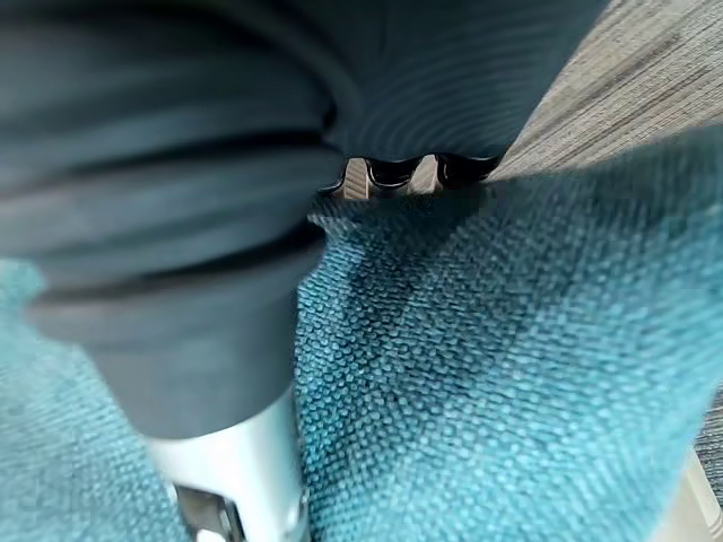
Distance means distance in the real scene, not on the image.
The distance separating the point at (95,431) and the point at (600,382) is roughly 14.1 centimeters.
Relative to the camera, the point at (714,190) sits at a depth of 7.1 centimeters.
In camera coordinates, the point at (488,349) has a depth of 8.5 centimeters.
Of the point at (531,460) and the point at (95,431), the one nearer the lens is the point at (531,460).
